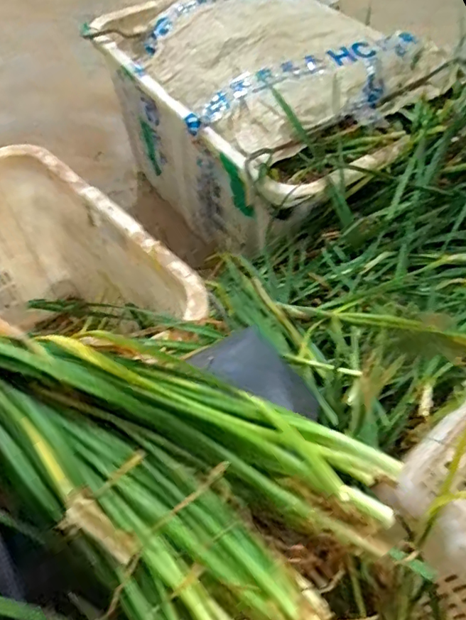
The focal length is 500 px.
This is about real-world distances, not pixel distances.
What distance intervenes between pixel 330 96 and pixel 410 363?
45.4 cm

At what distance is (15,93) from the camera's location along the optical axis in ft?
4.564

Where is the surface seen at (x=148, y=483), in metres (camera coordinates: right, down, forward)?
(-0.056, 0.116, 0.334)

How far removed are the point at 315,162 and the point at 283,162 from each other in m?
0.048

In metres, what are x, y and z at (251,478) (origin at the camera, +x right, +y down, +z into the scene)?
(0.013, 0.115, 0.342)

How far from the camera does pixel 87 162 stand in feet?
3.907

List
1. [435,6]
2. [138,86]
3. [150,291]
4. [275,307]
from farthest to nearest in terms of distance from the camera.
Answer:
[435,6]
[138,86]
[150,291]
[275,307]

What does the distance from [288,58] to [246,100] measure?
11.0 cm

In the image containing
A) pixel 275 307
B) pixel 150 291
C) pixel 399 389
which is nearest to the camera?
pixel 399 389

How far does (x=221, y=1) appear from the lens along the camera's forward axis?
0.920 m

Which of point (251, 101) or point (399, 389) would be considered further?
point (251, 101)

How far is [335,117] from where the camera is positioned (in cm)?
77.5

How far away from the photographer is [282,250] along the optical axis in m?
0.790

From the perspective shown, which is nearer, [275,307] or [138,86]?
[275,307]

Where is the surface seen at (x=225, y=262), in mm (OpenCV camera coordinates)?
(-12, -79, 831)

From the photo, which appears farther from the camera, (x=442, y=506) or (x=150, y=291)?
(x=150, y=291)

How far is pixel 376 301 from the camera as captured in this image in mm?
653

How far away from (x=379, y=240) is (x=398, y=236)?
0.107 ft

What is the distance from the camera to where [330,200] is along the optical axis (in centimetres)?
75.9

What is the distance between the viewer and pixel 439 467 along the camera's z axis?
1.635 feet

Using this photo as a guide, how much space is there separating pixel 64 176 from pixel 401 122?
53.4 cm

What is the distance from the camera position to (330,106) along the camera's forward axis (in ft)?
2.568

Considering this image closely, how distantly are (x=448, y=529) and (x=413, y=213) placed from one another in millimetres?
421
